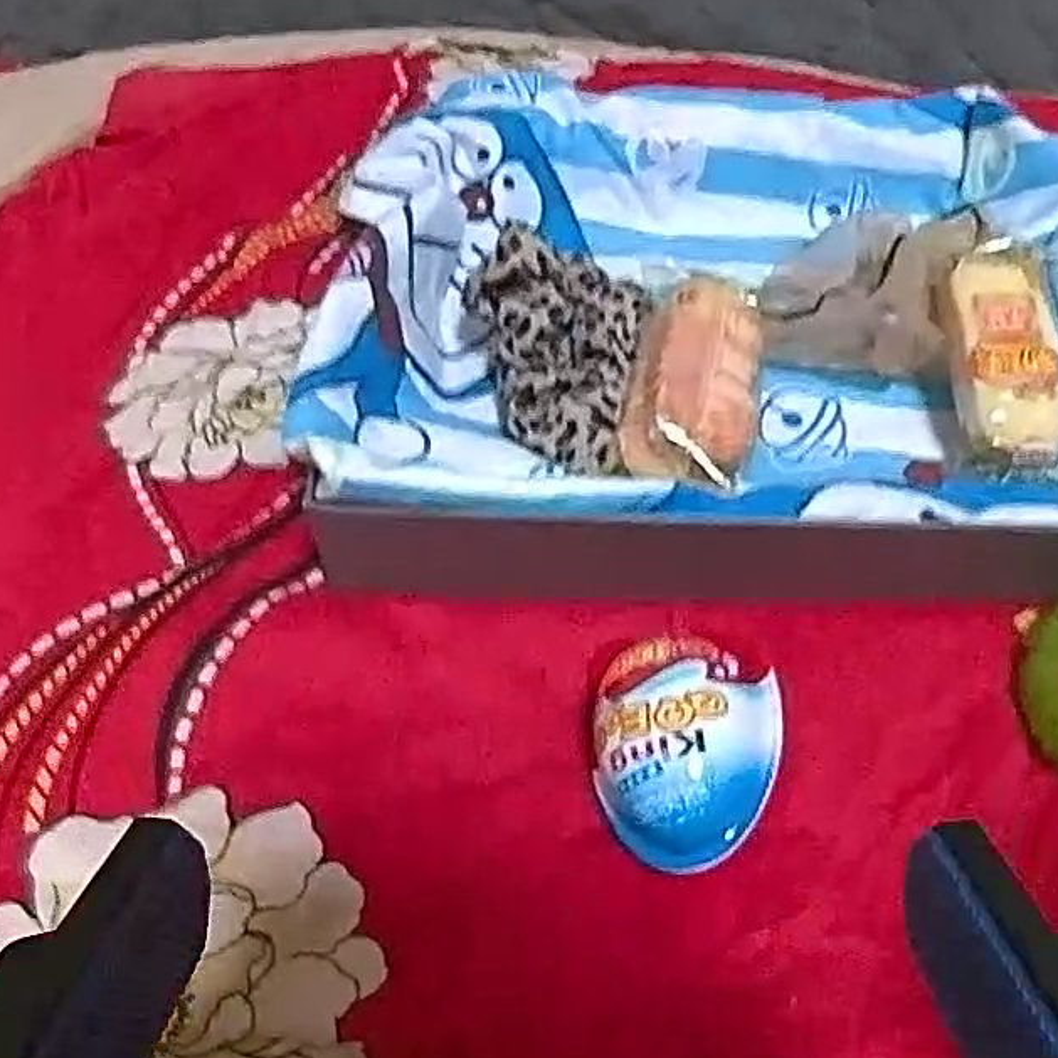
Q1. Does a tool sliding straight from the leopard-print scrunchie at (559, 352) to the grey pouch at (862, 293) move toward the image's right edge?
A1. Yes

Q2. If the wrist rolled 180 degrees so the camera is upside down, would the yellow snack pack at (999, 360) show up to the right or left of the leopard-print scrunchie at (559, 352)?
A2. Left

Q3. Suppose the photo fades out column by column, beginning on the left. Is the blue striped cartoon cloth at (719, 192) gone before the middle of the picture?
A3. No

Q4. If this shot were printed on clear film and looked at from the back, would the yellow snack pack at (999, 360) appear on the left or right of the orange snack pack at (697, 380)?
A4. Left

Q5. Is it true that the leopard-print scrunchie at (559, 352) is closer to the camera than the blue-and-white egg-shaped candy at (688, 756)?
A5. No

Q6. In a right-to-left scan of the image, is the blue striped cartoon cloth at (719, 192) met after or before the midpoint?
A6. Before

